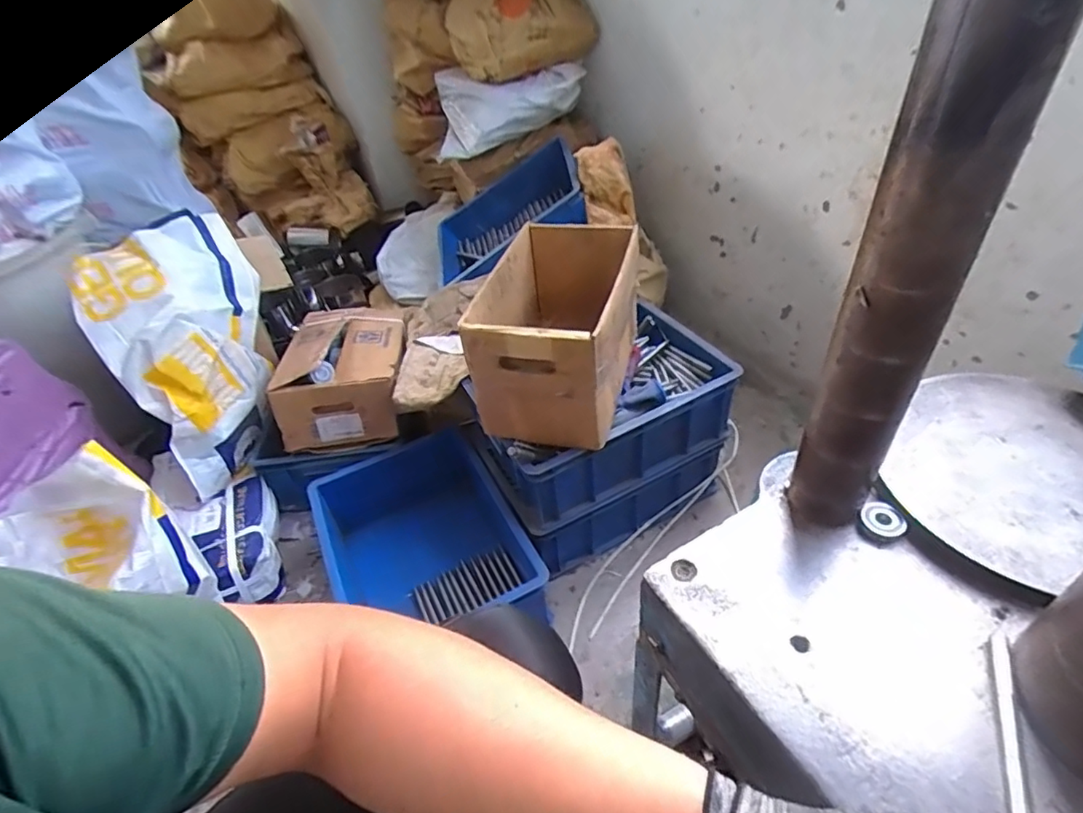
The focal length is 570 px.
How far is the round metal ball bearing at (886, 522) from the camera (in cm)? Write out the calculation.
Endpoints: (858, 523), (908, 523)
Physical span ~ 4.4 cm
Span in the image = 908 - 858 = 50 px
Depth = focal length * physical span / span in the image = 570 * 4.4 / 50 = 50.2 cm
